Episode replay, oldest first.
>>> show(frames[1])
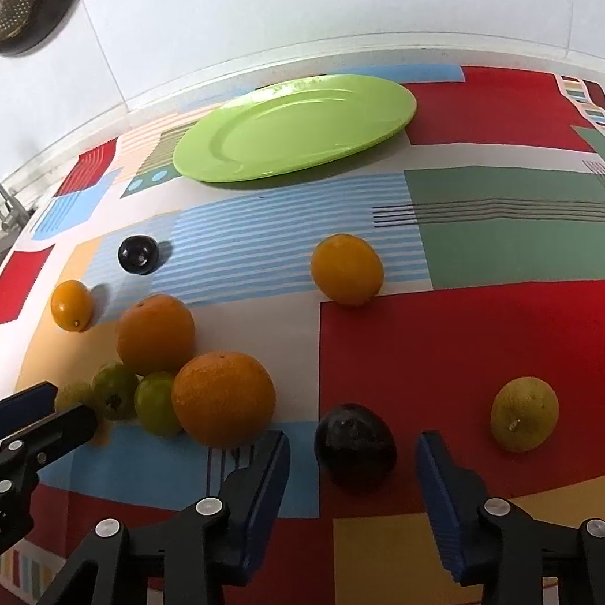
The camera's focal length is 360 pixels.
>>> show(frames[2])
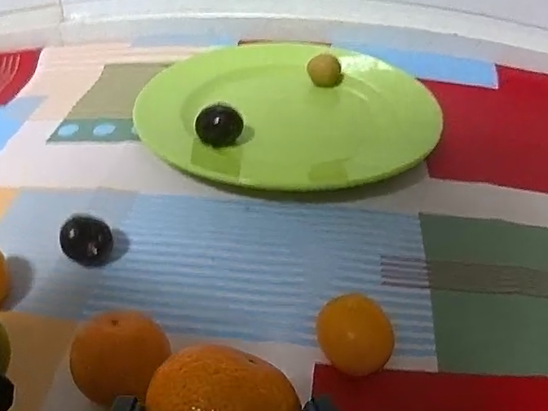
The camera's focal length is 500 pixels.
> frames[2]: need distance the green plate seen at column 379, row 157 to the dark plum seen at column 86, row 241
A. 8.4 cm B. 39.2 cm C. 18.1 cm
C
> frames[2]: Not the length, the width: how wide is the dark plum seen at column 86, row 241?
2.9 cm
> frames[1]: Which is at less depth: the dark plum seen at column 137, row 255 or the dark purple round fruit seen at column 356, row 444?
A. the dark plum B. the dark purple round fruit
B
